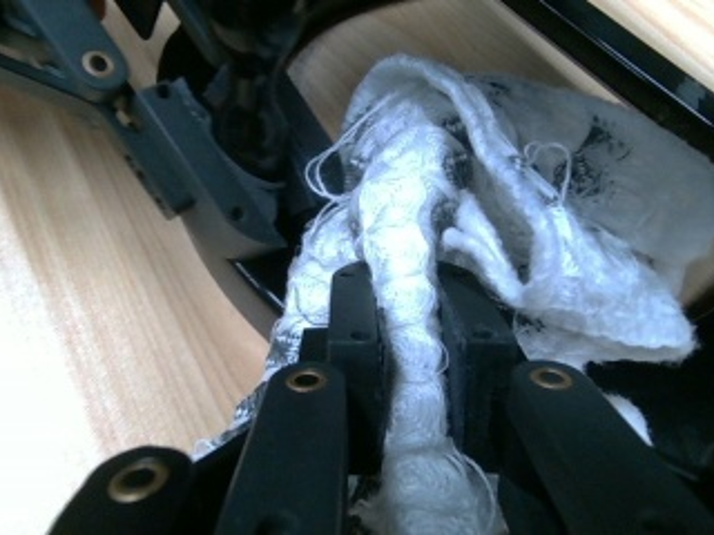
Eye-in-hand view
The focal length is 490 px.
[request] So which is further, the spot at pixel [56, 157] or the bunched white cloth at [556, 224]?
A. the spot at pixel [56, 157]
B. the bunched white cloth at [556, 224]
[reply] A. the spot at pixel [56, 157]
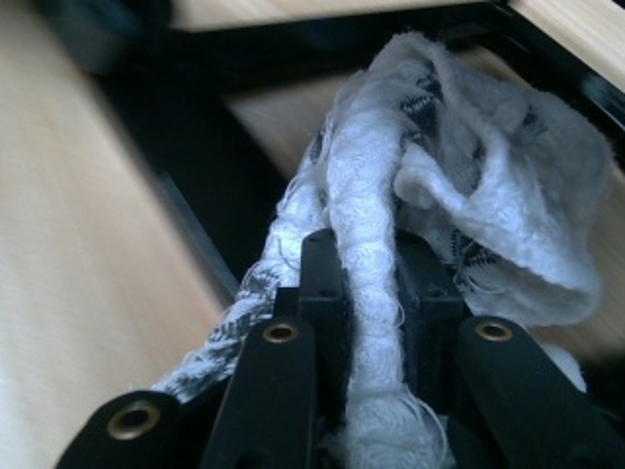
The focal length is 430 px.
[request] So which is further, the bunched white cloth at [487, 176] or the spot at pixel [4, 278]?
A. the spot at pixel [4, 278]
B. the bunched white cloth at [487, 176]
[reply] A. the spot at pixel [4, 278]
